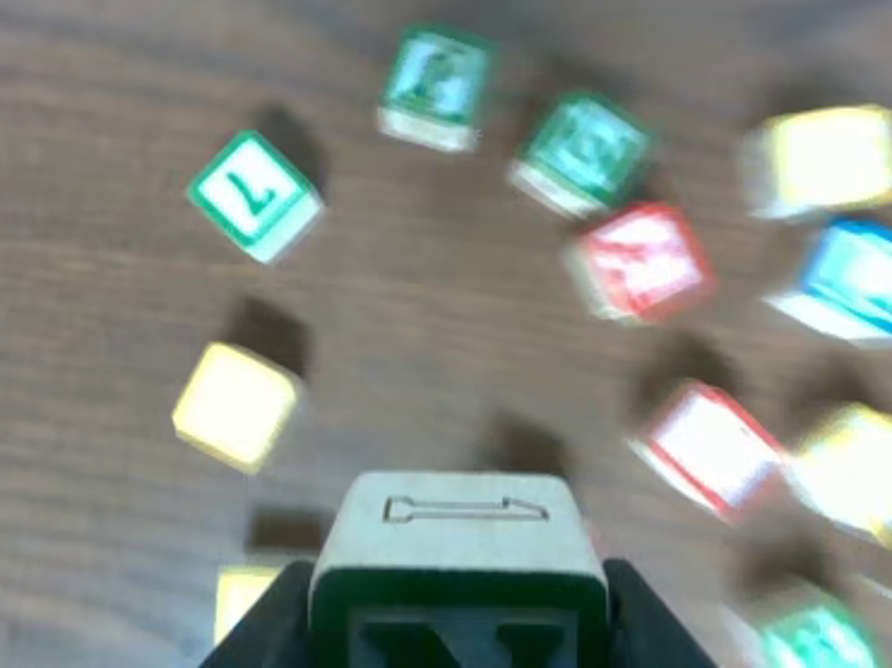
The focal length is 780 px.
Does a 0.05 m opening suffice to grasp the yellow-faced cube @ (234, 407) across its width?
Yes

